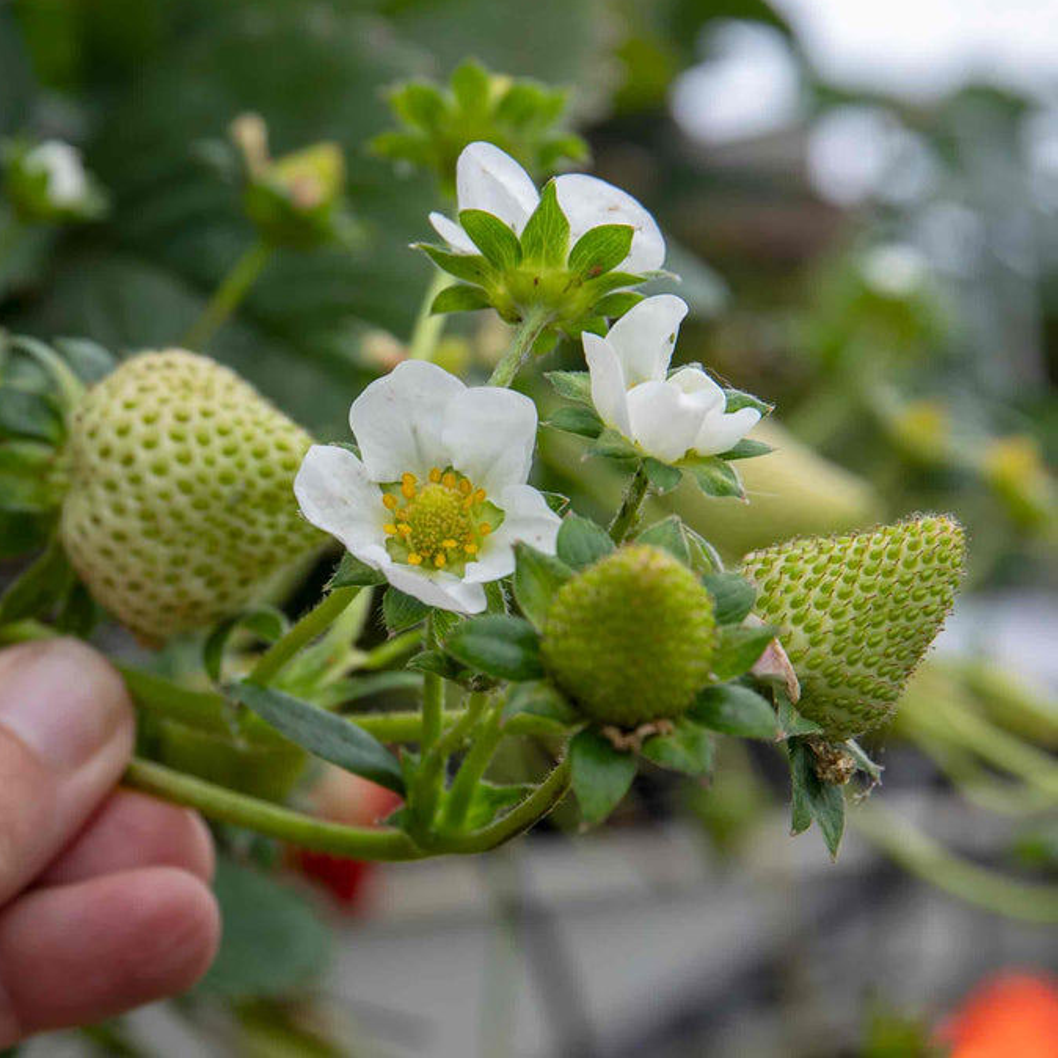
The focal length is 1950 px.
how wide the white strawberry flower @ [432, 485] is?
Around 1.0 in across.
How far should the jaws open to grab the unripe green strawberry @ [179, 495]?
Close to 1.3 in.
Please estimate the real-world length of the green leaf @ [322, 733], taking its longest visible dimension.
Estimated 0.8 in.
